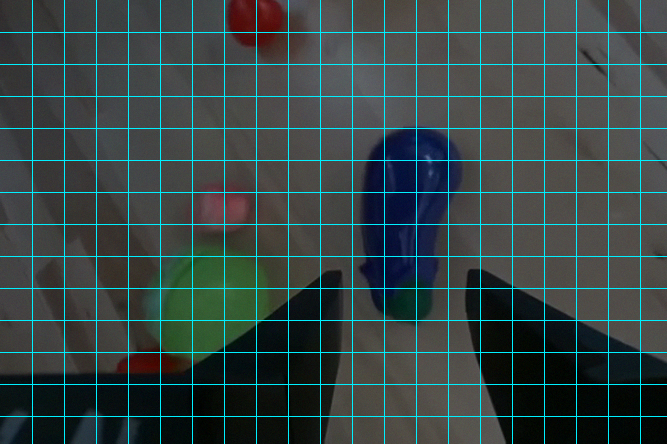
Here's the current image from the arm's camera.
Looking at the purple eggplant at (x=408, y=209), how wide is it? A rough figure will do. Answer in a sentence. The breadth of the purple eggplant at (x=408, y=209) is about 3 cm.
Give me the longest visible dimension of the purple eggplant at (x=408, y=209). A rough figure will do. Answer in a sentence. The overall length of the purple eggplant at (x=408, y=209) works out to 7 cm.
